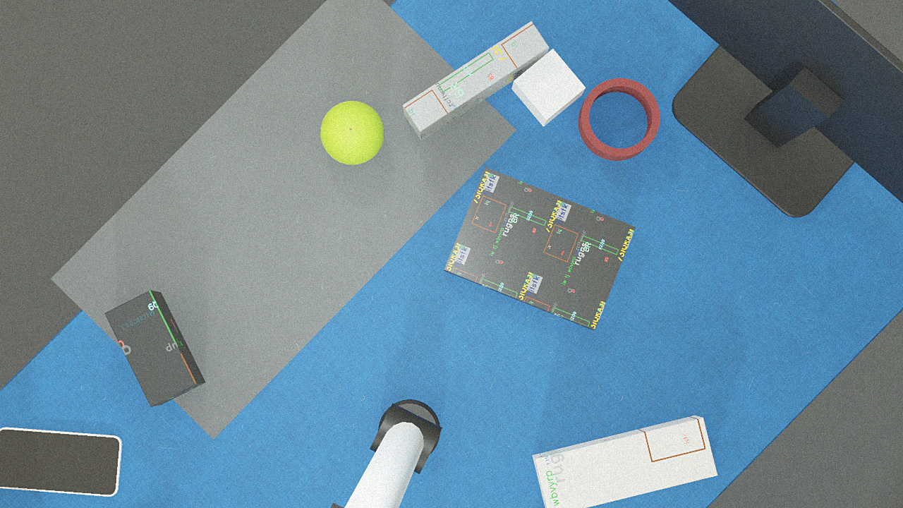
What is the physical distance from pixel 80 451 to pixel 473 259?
53.2cm

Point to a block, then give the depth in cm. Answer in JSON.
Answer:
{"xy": [548, 87], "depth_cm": 198.1}

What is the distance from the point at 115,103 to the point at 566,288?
4.019 ft

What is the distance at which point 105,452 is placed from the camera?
2008mm

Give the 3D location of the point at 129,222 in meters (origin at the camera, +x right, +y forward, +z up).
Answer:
(-0.395, 2.031, 0.039)

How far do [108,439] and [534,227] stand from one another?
57.7 cm

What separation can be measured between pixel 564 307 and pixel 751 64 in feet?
1.19

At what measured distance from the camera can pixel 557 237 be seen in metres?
2.00

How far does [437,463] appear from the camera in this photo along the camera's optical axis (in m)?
2.02

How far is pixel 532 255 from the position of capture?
2.00 metres

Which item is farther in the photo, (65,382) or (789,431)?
(789,431)

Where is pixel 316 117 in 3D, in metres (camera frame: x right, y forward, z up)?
(-0.167, 2.039, 0.168)

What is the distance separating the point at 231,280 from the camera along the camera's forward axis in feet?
6.65

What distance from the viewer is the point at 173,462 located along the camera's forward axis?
2.02 m

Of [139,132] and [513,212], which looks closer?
[513,212]

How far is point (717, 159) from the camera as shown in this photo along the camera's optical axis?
2.04 m

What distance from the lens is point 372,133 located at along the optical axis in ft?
6.48

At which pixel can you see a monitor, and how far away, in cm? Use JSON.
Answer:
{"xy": [807, 90], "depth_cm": 176.1}

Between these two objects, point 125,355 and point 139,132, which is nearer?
point 125,355
